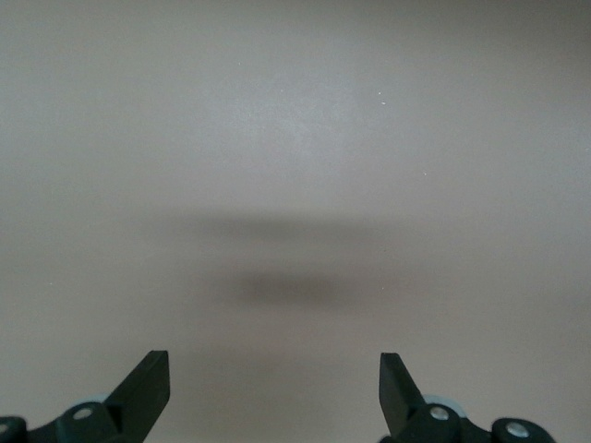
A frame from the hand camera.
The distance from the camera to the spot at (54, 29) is 0.422 m.
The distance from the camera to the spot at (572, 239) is 0.469 m.
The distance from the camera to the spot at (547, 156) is 0.451 m.
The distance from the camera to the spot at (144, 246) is 0.462 m.
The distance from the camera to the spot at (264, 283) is 0.473 m.
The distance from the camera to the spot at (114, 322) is 0.479 m.
